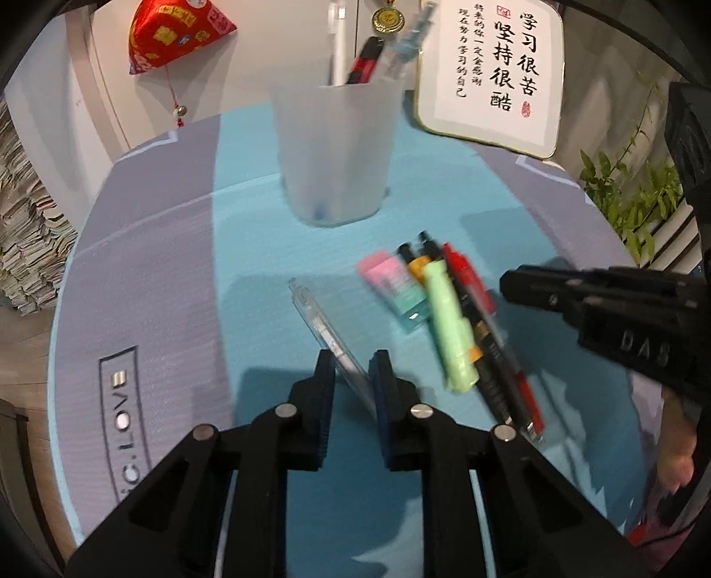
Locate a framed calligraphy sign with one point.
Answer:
(493,66)

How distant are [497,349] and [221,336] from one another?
148 mm

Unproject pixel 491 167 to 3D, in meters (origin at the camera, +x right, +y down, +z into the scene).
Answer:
(0.134, -0.122, 0.228)

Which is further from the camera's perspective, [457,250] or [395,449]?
[457,250]

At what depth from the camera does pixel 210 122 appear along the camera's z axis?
26.0 cm

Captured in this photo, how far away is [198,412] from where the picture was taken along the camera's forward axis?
11.2cm

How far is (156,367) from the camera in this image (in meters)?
0.119

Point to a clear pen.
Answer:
[329, 334]

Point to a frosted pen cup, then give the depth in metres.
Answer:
(337, 147), 0.124 metres

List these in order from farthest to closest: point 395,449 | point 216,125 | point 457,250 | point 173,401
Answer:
point 216,125 > point 457,250 > point 173,401 > point 395,449

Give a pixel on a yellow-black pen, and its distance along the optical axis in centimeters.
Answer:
(484, 351), 12.8 centimeters

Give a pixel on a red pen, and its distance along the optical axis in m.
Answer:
(470, 279), 0.149 m

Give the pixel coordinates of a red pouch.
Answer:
(169,35)

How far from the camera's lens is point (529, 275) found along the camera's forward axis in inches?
4.73

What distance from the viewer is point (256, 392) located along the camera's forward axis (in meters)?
0.121

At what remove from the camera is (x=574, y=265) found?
175 mm

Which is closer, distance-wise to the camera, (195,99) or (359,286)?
(359,286)

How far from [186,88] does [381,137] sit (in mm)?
513

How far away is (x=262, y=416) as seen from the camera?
0.073 m

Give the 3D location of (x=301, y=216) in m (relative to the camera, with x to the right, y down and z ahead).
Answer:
(-0.036, -0.048, 0.173)

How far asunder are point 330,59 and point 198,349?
18.6cm

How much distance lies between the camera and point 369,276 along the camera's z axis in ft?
0.491

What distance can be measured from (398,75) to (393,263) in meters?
0.102
